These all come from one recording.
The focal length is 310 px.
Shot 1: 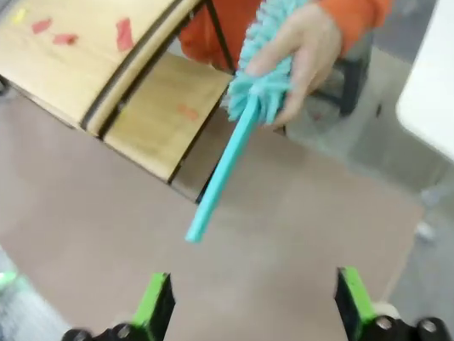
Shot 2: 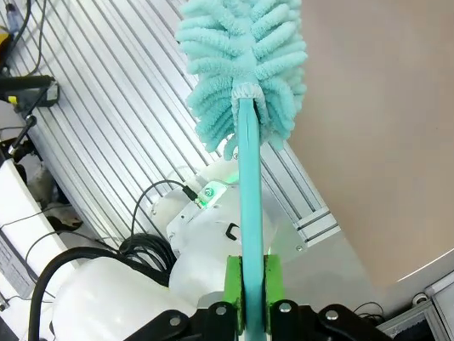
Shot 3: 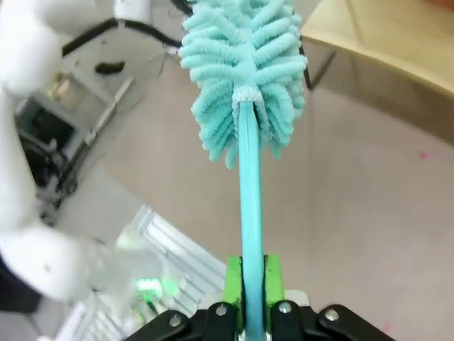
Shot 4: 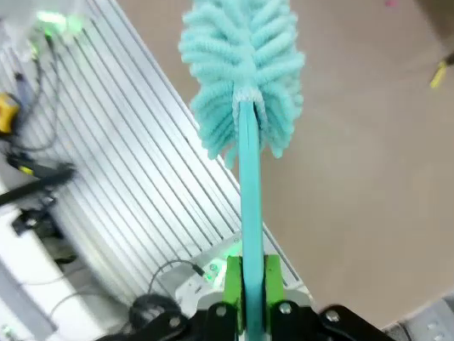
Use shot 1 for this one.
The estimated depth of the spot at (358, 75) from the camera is 116.5 centimetres.
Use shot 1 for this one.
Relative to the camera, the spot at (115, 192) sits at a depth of 67.3 centimetres.
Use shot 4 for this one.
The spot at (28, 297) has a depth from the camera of 68.3 centimetres.
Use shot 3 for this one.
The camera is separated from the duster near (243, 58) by 13.8 centimetres.
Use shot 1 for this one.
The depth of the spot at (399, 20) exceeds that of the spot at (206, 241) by 83.7 centimetres.
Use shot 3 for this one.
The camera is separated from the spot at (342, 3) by 51.3 centimetres.
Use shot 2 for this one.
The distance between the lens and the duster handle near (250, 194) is 12.6 centimetres.
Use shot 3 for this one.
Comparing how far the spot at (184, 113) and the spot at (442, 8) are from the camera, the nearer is the spot at (442, 8).
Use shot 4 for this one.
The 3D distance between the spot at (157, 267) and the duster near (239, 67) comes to 63.9 centimetres.
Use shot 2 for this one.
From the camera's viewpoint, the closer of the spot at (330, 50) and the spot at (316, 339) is the spot at (316, 339).
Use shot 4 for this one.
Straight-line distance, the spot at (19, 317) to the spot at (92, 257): 35.0 centimetres.
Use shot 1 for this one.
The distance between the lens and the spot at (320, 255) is 51.8 centimetres.
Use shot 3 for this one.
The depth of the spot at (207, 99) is 14.2 centimetres.
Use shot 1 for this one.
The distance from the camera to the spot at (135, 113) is 51.3 centimetres.
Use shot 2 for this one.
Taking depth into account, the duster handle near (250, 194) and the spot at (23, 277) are 77.4 centimetres apart.
